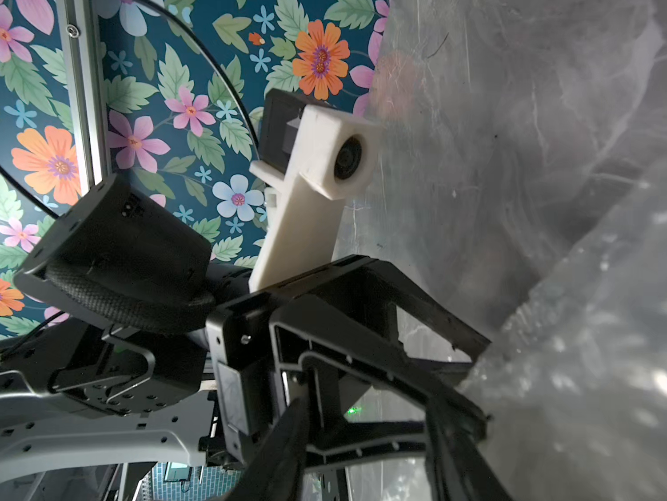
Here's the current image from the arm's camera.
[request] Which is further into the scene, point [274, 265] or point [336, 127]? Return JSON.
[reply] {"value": "point [274, 265]"}
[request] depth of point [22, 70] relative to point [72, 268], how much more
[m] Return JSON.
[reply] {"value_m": 0.34}
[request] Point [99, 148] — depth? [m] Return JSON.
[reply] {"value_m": 0.50}
